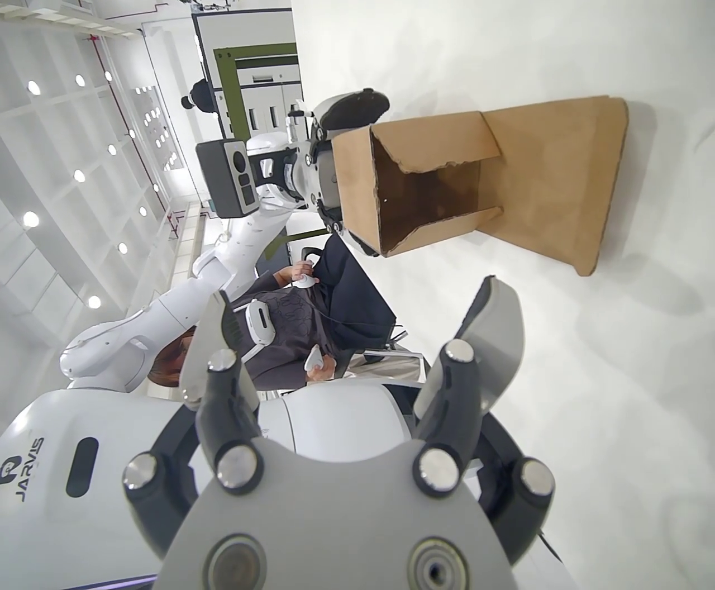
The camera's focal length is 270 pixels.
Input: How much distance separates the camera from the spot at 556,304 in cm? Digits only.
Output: 16
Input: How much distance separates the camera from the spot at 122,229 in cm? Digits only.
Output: 562
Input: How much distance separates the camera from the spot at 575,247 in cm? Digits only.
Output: 13
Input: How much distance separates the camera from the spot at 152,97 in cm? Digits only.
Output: 580
